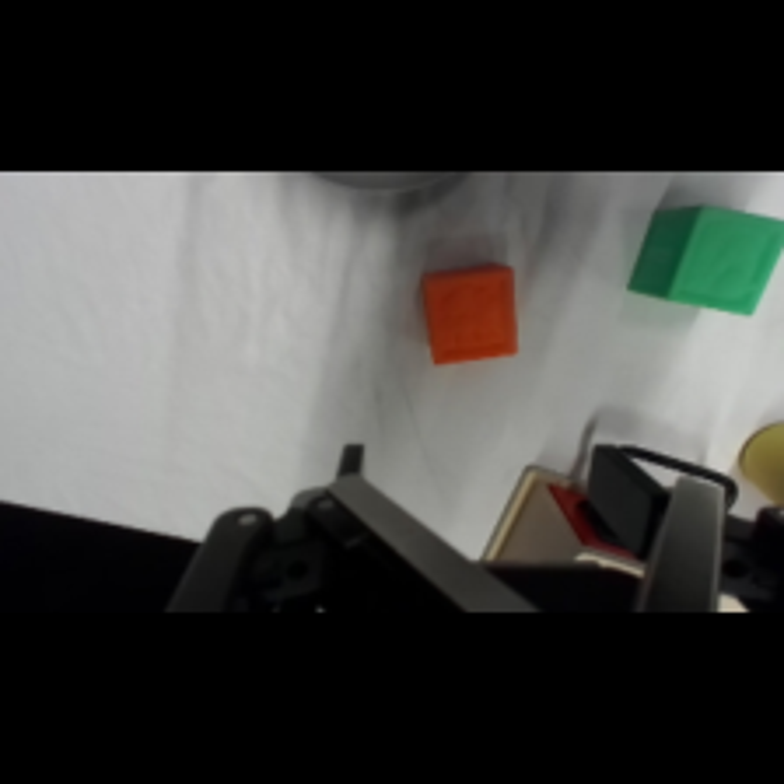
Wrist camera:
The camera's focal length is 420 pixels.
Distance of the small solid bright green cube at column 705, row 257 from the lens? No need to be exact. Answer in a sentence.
The small solid bright green cube at column 705, row 257 appears at a camera distance of 25 centimeters.
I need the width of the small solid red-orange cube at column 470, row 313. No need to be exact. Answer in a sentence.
To grasp the small solid red-orange cube at column 470, row 313, the gripper must open about 5 centimeters.
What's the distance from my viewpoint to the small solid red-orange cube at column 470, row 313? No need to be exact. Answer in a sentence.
Looking through the camera, the small solid red-orange cube at column 470, row 313 is about 27 centimeters away.
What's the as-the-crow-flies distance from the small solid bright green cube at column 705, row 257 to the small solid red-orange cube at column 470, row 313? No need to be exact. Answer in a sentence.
From the small solid bright green cube at column 705, row 257 to the small solid red-orange cube at column 470, row 313 it is 14 centimeters.
